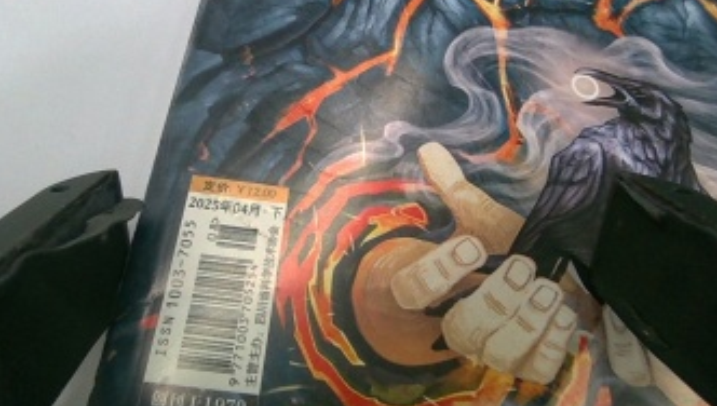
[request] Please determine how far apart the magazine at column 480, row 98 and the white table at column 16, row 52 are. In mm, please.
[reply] roughly 106 mm
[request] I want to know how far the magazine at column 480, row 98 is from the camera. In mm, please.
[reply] roughly 100 mm
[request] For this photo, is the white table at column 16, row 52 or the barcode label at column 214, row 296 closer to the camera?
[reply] the barcode label
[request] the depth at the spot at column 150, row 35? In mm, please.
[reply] roughly 110 mm
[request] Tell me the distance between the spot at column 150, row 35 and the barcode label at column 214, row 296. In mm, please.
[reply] roughly 70 mm
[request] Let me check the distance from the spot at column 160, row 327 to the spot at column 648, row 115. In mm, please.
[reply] roughly 108 mm
